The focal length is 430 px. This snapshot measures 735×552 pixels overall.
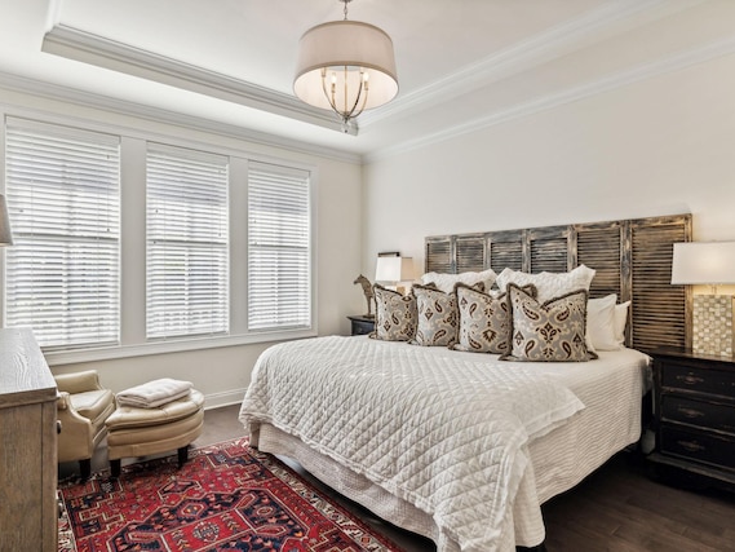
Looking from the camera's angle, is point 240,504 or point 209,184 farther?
point 209,184

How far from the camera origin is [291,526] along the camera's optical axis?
2132mm

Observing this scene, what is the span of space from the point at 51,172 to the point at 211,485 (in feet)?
8.81

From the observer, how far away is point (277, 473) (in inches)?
106

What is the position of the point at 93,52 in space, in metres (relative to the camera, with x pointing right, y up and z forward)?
(-1.87, 1.52, 2.83)

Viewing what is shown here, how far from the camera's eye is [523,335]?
2.69m

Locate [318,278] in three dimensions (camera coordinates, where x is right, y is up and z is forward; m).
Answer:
(-0.58, -0.03, 4.94)

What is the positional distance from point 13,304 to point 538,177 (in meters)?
4.30

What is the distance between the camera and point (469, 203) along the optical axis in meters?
4.24

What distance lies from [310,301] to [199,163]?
1.89 meters

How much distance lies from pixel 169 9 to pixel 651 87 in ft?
10.8

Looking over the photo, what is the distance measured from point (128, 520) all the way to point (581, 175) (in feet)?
12.6

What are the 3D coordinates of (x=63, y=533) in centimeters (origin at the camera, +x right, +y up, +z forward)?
(-148, -126, 202)

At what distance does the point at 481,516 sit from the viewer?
160cm

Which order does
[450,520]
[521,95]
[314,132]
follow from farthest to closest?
[314,132], [521,95], [450,520]

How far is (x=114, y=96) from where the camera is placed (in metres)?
3.41

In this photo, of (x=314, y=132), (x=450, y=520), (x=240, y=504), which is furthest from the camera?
(x=314, y=132)

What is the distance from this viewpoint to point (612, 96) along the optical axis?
3303 mm

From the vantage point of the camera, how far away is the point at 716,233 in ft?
9.39

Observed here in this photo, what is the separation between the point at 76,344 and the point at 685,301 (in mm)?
4512

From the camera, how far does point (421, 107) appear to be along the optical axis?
3.82m
